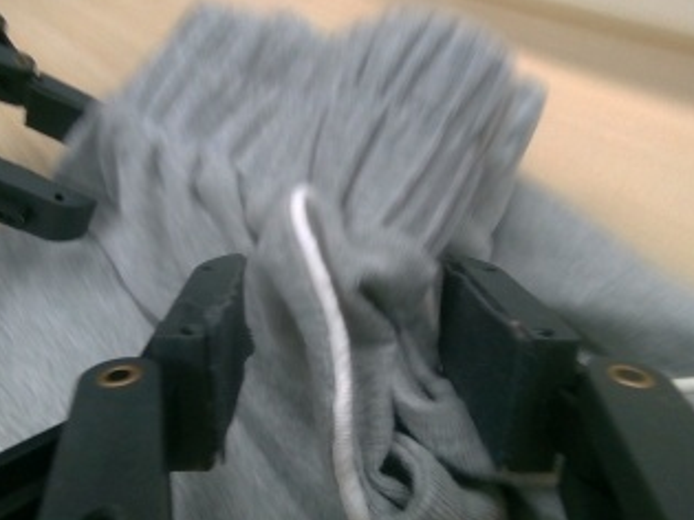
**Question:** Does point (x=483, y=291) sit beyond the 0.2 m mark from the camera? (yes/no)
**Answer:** no

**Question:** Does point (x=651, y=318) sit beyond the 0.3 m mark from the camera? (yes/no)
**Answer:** no

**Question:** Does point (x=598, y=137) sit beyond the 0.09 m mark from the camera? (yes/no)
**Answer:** yes

